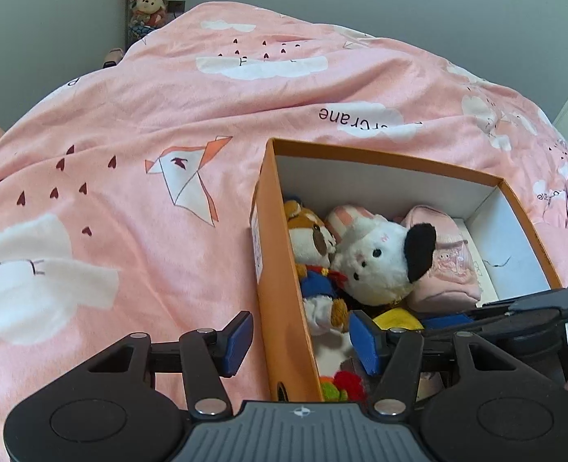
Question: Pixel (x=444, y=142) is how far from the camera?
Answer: roughly 39.4 centimetres

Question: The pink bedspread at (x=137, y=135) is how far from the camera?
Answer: roughly 28.8 centimetres

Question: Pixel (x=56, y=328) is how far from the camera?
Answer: roughly 12.0 centimetres

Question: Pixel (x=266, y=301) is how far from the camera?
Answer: roughly 20.2 centimetres

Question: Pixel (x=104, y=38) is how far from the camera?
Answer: roughly 124.0 centimetres

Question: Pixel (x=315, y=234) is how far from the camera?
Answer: roughly 22.5 centimetres

